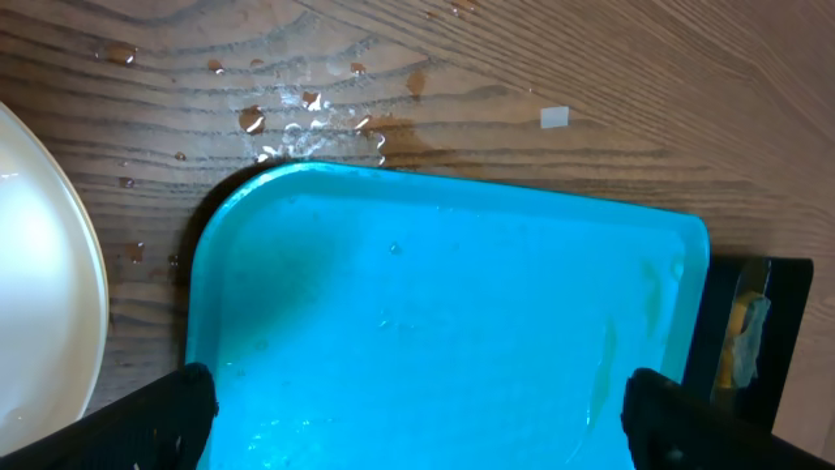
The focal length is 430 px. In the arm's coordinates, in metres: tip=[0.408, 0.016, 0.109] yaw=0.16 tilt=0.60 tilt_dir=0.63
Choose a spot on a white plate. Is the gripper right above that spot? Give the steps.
White plate: at (54, 286)
Going straight down, the gripper lands at: (284, 266)
Offset right in the image: about -0.080 m
Offset up in the image: about 0.006 m, after correcting for the viewing angle (in raw pixels, the point is below the landing spot)
Image right, in the arm's axes = (cos(yaw), sin(yaw)) = (cos(0.16), sin(0.16)) = (0.987, 0.159)
Image up, in the arm's axes = (-sin(yaw), cos(yaw)) = (-0.159, 0.987)
Move = offset right * image right + offset up * image up = -0.080 * (0.987, 0.159) + 0.006 * (-0.159, 0.987) = (-0.080, -0.007) m
New position = tip + move = (0.408, 0.016) + (-0.080, -0.007) = (0.328, 0.009) m
Distance to move = sqrt((-0.080)^2 + (-0.007)^2) = 0.080 m
Lined up (within 0.02 m)? 0.080 >= 0.02, so no
